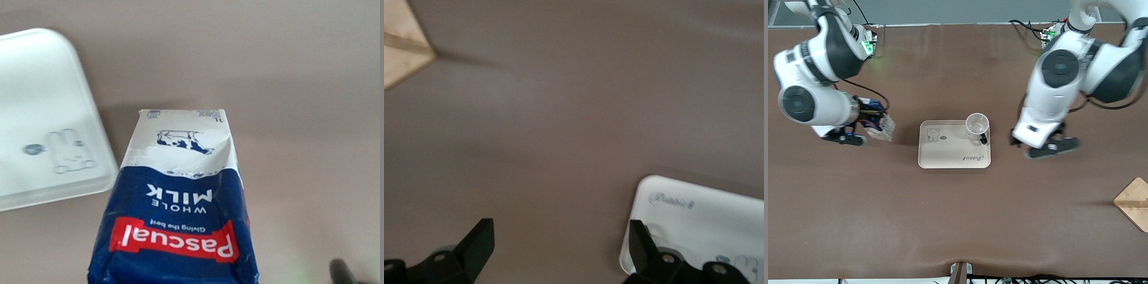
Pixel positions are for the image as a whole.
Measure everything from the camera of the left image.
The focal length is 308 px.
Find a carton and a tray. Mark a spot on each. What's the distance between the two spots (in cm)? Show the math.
Carton: at (177, 230), depth ~ 13.6 cm
Tray: at (15, 119), depth ~ 39.3 cm
Difference across the image ~ 24.7 cm
Depth difference = 39.3 - 13.6 = 25.7 cm
Distance = sqrt(difference across the image**2 + depth difference**2) = sqrt(24.7**2 + 25.7**2) = 35.6 cm
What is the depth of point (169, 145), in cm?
20.1
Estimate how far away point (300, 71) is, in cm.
38.3
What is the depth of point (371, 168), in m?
0.463
